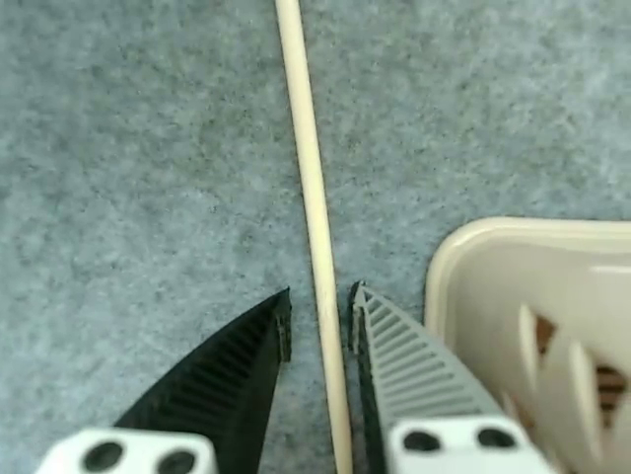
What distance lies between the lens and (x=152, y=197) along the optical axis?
5.51 inches

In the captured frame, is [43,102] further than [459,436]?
Yes

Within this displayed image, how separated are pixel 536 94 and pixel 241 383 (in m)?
0.118

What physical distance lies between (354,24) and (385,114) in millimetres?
28

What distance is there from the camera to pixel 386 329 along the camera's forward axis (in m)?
0.104

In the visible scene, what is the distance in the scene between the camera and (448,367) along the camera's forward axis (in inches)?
3.54

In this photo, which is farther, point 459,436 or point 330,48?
point 330,48

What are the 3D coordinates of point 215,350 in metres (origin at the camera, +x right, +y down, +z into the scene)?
(-0.023, 0.026, 0.103)

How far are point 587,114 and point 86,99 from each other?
15.2 centimetres

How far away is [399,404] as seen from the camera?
0.082m

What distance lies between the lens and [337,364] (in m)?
0.144

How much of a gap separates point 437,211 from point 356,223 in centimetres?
2.6

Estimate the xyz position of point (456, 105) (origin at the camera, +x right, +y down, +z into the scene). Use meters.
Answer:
(0.043, -0.040, 0.137)

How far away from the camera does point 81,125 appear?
0.450 feet

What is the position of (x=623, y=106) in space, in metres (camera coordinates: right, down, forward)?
(0.093, -0.040, 0.135)

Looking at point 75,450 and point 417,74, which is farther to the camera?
point 417,74

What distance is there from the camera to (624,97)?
0.134 meters

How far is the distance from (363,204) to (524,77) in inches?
2.40

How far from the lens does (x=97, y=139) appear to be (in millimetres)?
138

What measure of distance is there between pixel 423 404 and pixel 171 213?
9.6 cm

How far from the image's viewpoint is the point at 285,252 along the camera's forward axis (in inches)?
5.61
